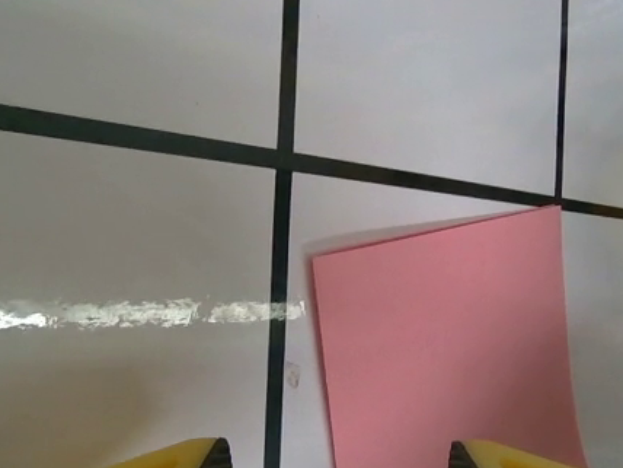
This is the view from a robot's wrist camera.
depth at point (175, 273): 106 mm.
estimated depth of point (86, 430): 97 mm.
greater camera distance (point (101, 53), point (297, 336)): Point (297, 336).
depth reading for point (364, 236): 132 mm.
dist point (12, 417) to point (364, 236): 77 mm.
